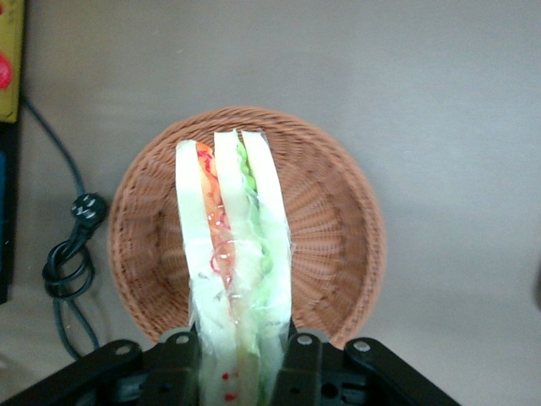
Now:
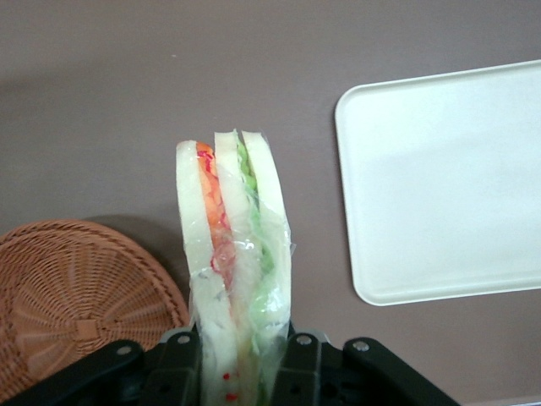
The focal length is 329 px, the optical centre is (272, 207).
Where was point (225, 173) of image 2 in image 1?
moved
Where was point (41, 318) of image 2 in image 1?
hidden
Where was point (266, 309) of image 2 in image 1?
moved
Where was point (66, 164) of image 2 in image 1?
[281, 59]
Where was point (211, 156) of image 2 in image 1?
moved
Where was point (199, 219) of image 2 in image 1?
moved
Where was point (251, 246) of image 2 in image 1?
moved
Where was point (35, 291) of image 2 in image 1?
hidden
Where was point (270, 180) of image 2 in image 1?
moved
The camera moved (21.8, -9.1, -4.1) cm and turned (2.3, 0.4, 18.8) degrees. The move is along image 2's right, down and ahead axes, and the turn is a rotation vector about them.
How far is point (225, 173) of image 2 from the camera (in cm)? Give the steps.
Same point in image 1: it moved, so can't triangulate
Depth by eye ≈ 15.1 cm
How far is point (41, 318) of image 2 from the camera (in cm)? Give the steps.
Same point in image 1: hidden, so can't triangulate
Depth by eye ≈ 42.1 cm
